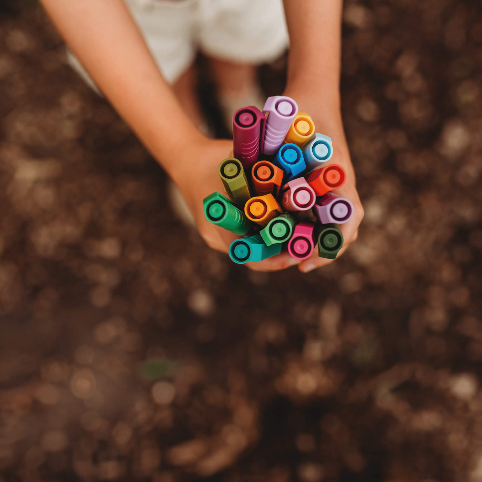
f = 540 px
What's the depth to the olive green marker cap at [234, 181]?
roughly 27.3 cm
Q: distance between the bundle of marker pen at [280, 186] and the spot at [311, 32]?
roughly 10.0 cm
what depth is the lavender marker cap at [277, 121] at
roughly 26.9 cm
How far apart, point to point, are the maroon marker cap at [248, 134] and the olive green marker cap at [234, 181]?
roughly 2.4 cm
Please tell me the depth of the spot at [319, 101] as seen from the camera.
roughly 31.4 cm
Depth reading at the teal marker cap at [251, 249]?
roughly 28.0 cm
